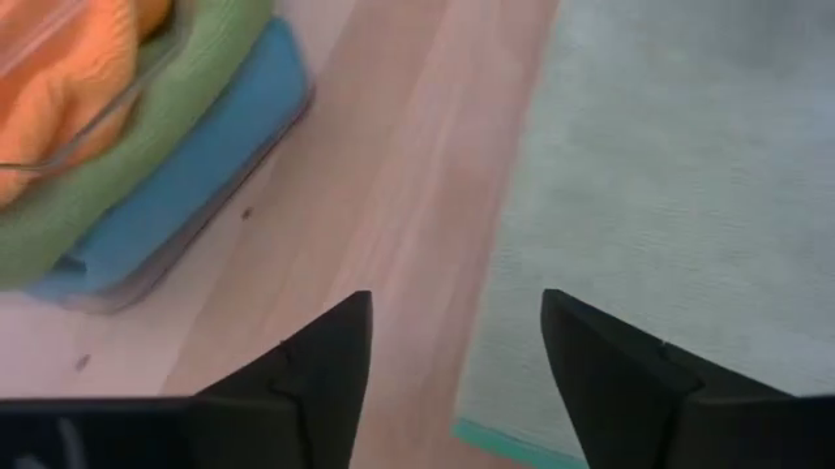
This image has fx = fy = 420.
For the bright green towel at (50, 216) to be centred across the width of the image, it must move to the right.
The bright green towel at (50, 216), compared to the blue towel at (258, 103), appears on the left side in the image.
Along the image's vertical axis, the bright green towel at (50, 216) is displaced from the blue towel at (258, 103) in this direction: down.
